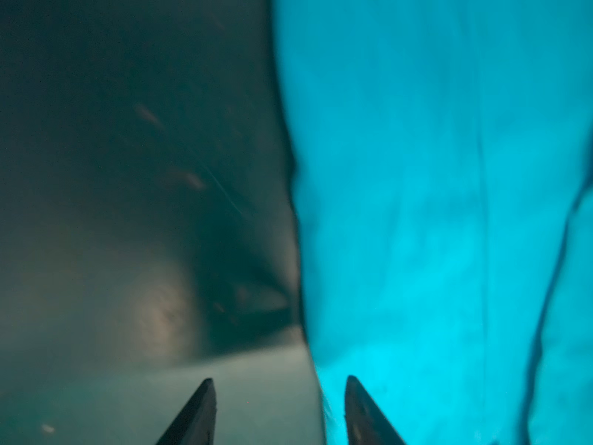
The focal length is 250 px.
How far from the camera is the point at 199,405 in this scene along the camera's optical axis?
0.072 m

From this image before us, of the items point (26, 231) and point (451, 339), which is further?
point (451, 339)

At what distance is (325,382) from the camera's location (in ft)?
0.423

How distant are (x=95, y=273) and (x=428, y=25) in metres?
0.160

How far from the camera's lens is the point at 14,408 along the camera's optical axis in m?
0.099

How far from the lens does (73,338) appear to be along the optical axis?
0.324ft

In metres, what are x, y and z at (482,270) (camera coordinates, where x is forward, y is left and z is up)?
(0.133, -0.094, -0.023)

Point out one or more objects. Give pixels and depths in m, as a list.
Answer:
- cloth [468, 193]: 0.120 m

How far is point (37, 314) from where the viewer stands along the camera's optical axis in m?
0.094

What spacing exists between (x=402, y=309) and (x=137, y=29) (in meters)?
0.155

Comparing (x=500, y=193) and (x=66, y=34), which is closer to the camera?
(x=66, y=34)

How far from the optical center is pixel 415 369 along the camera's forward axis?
13.8 cm

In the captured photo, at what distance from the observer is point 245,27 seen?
0.090 metres

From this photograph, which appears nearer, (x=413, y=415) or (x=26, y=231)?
(x=26, y=231)

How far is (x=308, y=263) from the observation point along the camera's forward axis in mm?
113

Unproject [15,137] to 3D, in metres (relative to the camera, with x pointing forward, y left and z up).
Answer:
(0.081, 0.098, 0.028)

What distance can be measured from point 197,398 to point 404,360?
10.9 cm

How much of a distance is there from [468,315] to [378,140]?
0.333 feet
